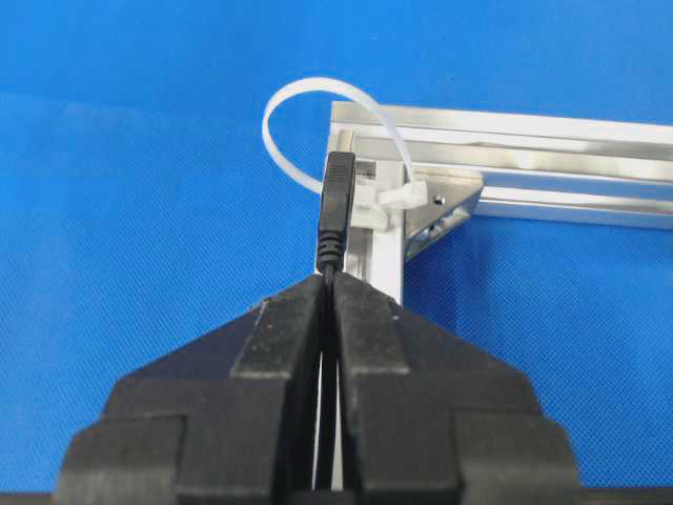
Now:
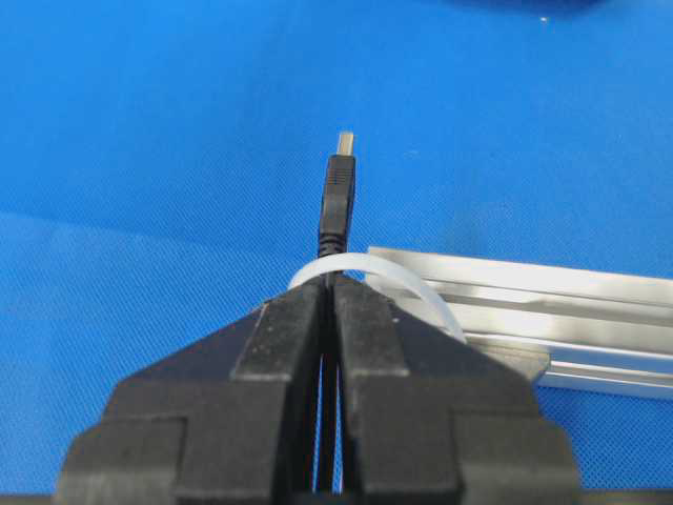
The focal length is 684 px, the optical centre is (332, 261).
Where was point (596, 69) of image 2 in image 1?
out of view
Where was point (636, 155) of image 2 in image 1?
[570, 41]
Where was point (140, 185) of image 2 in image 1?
[148, 73]
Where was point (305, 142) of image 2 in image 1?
[287, 37]
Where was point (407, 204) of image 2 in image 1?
[374, 83]
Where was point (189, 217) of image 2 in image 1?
[191, 96]
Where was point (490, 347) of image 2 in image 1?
[436, 175]
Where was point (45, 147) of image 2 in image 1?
[66, 45]
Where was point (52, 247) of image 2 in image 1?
[77, 121]
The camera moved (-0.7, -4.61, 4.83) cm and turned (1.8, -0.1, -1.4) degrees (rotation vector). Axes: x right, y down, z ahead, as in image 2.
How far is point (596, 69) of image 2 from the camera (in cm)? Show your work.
Same point in image 1: out of view, so can't triangulate
Depth ~ 28.9 cm
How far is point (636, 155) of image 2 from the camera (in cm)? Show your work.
Same point in image 1: (570, 41)
Lens distortion: small
With the camera's turn undone = (570, 41) rotated by (-1.8, 0.1, 1.4) degrees = (574, 70)
Parallax in y = 70 - 155 = -85 px
Pixels from centre = 70 - 261 = -191 px
Depth = (focal length * move down - pixels from centre * move ahead) / parallax = (684 * (-4.61) - (-191) * 4.83) / (-85) = (-3153.24 - (-922.53)) / (-85) = -2230.71 / (-85) = 26.2 cm
